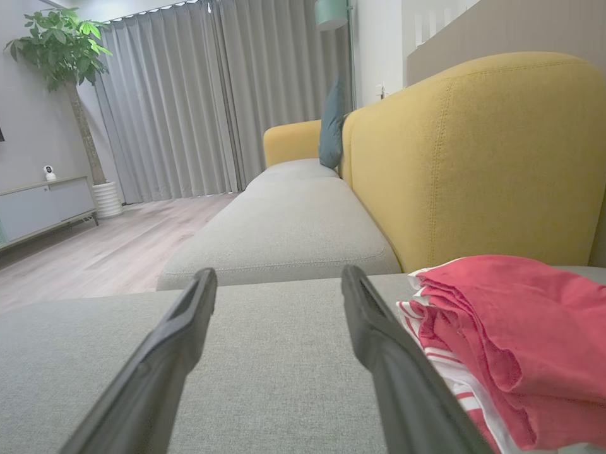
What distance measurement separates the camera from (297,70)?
11.554ft

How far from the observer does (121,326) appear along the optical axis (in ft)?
1.290

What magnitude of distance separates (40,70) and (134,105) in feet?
3.242

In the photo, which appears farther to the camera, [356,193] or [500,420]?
[356,193]

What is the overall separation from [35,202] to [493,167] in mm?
2869

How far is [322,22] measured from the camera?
9.630 feet

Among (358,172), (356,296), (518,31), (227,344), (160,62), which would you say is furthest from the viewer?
(160,62)

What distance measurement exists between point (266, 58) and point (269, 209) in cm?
305.6

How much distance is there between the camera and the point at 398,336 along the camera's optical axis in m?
0.077

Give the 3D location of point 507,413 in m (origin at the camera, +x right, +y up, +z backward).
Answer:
(0.125, -0.114, -0.188)

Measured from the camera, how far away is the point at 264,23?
340.7 cm

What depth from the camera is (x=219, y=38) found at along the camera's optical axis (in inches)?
135.09

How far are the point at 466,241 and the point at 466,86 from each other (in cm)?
25.8

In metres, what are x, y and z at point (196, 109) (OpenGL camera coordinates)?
(-1.227, 1.356, -3.606)

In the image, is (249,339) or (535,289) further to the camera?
(249,339)

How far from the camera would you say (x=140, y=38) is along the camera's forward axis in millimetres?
3425

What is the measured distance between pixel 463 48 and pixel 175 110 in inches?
130.69

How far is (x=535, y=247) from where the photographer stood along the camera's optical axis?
1.876ft

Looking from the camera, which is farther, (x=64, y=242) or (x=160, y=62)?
(x=160, y=62)

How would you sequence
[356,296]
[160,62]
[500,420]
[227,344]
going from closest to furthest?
[356,296], [500,420], [227,344], [160,62]

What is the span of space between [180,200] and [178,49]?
165.7cm

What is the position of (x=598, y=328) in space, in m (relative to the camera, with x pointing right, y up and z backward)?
(0.218, -0.075, -0.234)

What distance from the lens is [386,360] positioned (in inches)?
2.83
